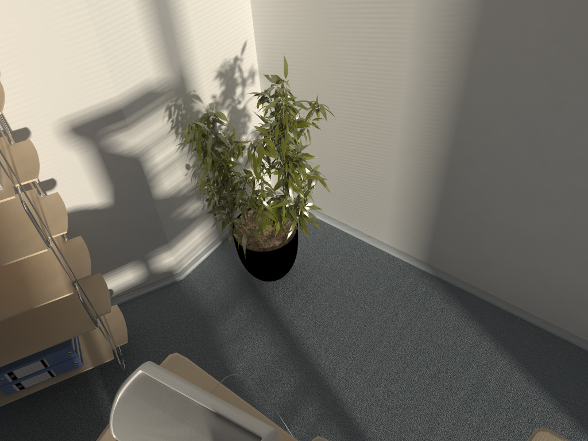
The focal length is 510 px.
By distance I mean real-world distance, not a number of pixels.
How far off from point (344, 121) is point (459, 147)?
0.57 metres

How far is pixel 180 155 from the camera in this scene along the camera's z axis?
7.77ft

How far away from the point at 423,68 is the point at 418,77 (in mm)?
47

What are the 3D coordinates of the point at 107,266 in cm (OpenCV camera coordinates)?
(-91, 22, 248)

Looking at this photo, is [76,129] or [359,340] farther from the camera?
[359,340]

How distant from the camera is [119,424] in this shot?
53.0 inches

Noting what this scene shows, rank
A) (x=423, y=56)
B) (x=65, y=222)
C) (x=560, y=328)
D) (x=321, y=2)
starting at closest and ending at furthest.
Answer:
(x=65, y=222) < (x=423, y=56) < (x=321, y=2) < (x=560, y=328)

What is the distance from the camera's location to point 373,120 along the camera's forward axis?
91.0 inches

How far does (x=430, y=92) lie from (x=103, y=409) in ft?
6.40

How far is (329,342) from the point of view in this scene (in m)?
2.42

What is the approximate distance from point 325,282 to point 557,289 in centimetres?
108

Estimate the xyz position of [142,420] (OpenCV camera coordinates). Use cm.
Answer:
(-39, 52, 132)

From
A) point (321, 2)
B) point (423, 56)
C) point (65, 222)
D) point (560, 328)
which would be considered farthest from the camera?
point (560, 328)

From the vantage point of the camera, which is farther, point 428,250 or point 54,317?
point 428,250

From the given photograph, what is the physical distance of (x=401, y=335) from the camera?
7.97 ft

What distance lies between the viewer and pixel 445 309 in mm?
2519

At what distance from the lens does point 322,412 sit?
2193 millimetres

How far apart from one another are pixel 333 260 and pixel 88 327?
128 cm

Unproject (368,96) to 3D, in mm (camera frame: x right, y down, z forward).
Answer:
(330, -547, 2241)

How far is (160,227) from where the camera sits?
97.3 inches

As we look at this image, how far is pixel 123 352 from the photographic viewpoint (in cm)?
244

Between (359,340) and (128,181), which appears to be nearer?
(128,181)

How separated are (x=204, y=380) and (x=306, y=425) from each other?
799mm
